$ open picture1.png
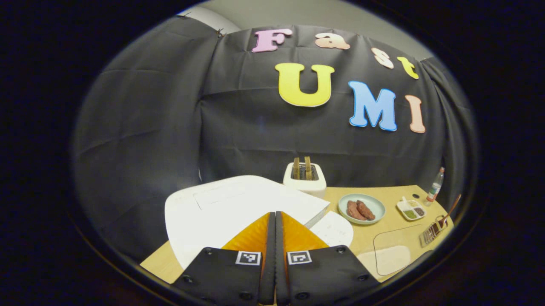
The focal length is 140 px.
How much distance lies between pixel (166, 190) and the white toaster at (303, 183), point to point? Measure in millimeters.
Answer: 774 mm
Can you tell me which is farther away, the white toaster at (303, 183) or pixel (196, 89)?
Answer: pixel (196, 89)
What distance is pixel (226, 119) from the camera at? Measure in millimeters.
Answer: 775 mm
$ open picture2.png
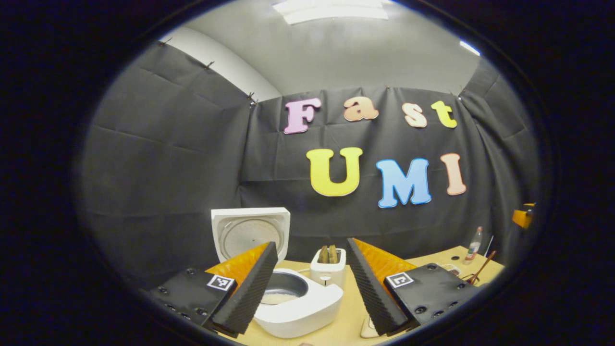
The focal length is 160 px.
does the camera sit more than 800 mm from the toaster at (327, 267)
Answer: no
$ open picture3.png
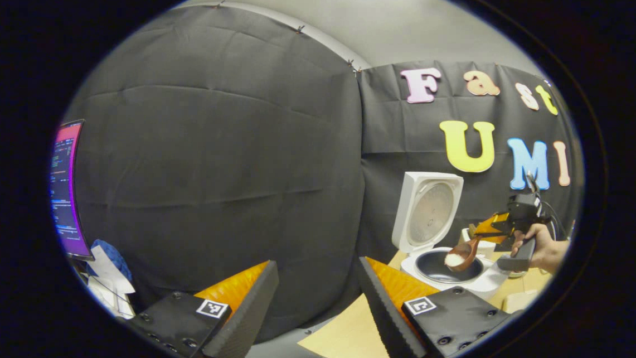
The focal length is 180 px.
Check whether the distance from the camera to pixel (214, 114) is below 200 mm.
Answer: no
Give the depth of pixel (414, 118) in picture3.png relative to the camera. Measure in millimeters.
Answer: 940 mm
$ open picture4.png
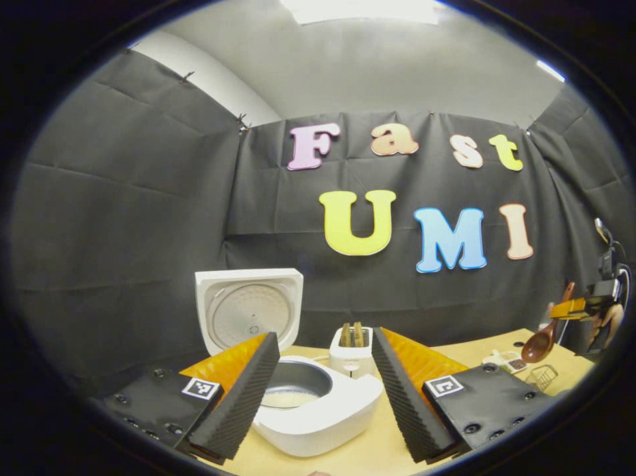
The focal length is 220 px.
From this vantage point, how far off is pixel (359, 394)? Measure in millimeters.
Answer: 260 mm
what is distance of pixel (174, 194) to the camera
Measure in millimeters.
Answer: 775 mm
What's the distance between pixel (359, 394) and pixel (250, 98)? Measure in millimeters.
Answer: 3146 mm
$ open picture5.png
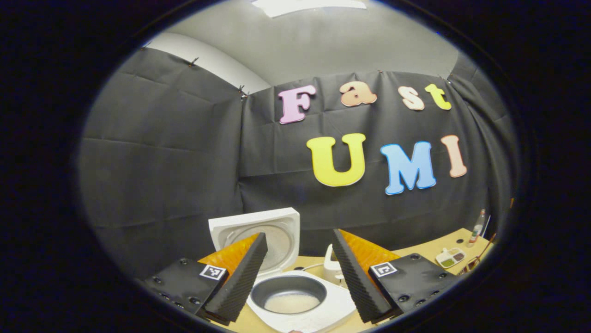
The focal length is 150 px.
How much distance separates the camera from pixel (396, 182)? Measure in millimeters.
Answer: 684 mm
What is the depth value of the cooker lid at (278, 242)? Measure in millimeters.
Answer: 386 mm
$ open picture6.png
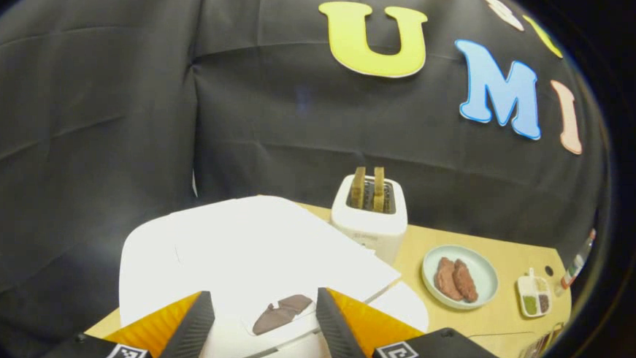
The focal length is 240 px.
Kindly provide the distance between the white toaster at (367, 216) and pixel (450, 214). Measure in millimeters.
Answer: 472 mm
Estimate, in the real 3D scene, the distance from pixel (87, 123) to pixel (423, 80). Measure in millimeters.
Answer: 1009 mm
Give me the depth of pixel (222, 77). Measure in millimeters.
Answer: 725 mm
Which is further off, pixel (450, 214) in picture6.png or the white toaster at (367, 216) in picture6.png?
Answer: pixel (450, 214) in picture6.png
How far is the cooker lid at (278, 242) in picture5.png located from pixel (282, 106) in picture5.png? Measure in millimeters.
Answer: 1017 mm
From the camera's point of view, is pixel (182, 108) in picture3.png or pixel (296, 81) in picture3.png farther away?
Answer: pixel (296, 81) in picture3.png
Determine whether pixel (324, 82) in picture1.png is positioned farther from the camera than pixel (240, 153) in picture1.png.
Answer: no
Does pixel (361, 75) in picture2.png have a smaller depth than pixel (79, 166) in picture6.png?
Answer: no
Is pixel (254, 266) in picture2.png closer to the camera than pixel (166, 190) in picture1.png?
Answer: yes
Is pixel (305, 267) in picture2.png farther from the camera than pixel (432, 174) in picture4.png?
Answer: no
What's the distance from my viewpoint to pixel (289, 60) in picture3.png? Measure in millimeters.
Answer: 723 mm
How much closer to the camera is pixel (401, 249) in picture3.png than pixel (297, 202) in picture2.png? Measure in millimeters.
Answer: 498 mm
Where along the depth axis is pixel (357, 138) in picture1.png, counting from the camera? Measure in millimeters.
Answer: 643 mm
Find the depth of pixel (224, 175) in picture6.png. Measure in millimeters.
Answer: 851 mm
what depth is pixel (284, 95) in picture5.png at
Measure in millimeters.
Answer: 1038 mm
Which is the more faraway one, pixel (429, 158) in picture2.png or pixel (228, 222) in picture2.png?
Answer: pixel (429, 158) in picture2.png
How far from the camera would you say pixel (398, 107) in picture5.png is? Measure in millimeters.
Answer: 720 mm
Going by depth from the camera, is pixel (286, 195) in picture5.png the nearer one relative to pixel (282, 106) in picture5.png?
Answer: yes
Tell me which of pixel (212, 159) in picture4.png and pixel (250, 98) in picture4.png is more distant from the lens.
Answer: pixel (250, 98) in picture4.png
